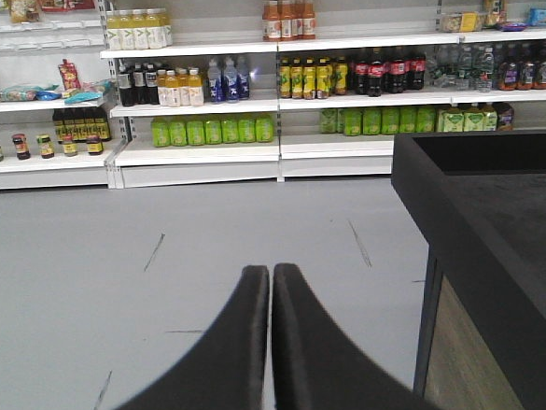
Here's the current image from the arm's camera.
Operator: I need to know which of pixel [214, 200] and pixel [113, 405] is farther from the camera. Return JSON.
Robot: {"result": "pixel [214, 200]"}
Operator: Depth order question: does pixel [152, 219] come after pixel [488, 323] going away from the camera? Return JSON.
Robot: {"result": true}
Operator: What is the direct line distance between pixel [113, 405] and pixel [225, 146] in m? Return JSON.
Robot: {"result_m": 1.64}
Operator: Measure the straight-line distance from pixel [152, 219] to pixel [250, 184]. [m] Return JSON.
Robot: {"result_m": 0.59}
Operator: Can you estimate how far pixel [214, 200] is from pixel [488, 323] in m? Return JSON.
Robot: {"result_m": 1.94}
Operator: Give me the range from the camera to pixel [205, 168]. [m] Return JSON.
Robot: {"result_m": 2.52}
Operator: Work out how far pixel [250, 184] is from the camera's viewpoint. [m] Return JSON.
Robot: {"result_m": 2.54}
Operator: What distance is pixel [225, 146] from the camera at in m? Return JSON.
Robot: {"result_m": 2.65}
